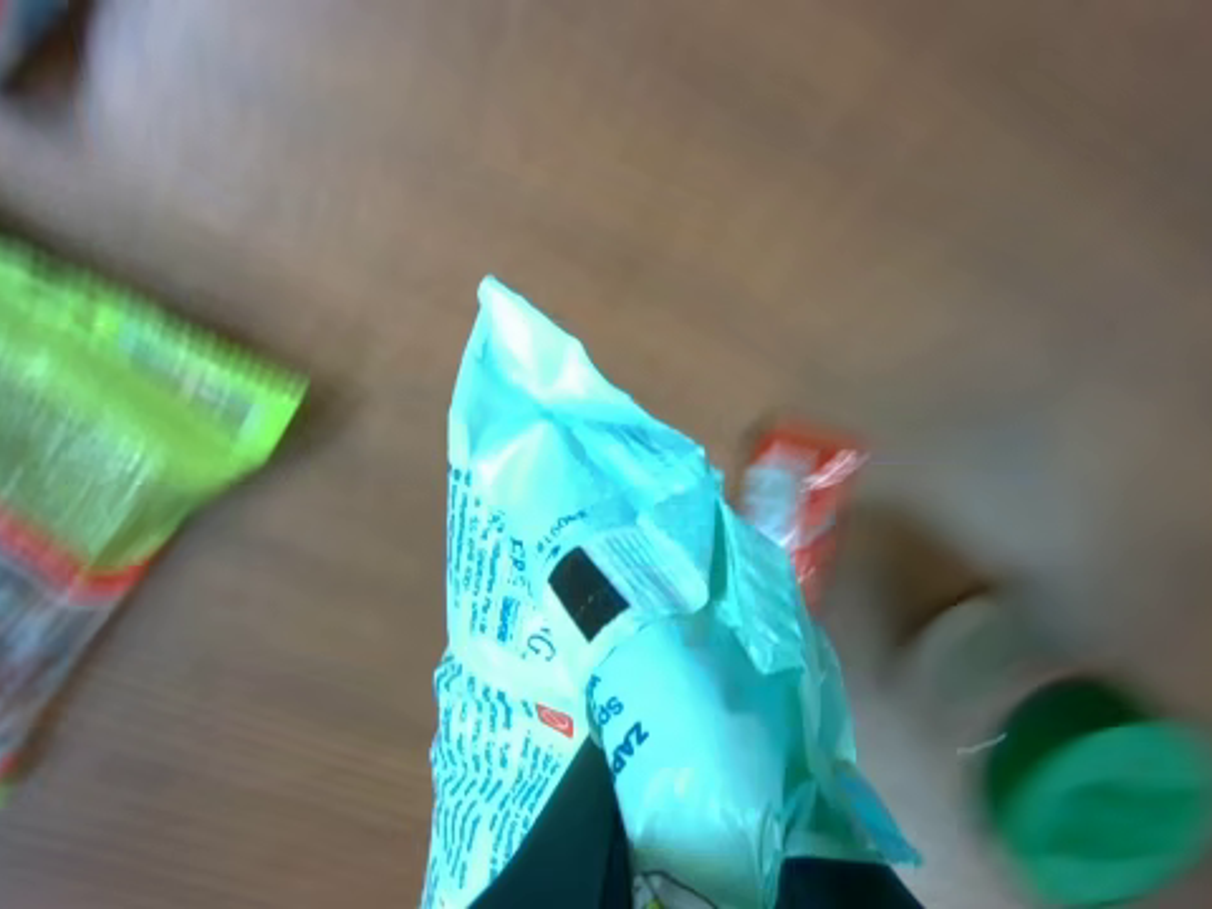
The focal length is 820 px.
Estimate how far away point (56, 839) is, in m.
0.270
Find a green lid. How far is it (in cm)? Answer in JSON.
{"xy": [1109, 784], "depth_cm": 23.1}
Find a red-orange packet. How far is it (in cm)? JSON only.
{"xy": [806, 458], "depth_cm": 27.4}
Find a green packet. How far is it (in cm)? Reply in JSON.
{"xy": [94, 415], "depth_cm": 22.0}
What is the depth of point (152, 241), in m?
0.225
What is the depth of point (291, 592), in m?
0.259
